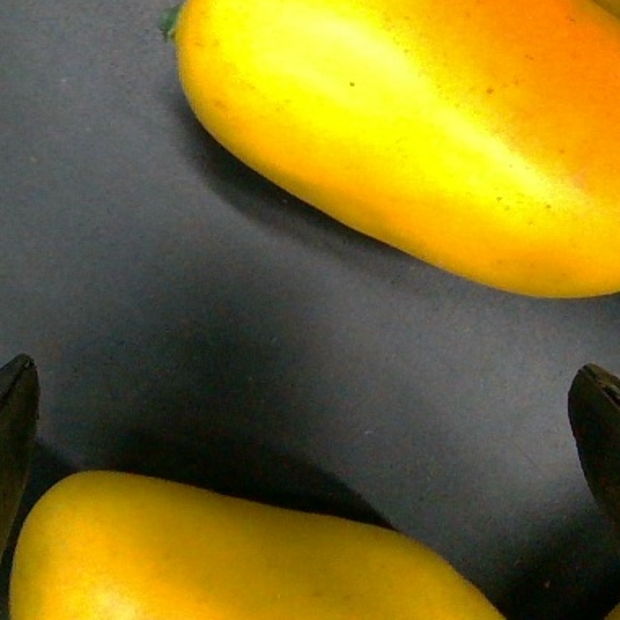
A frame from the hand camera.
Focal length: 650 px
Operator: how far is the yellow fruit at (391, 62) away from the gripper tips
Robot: ~2 in
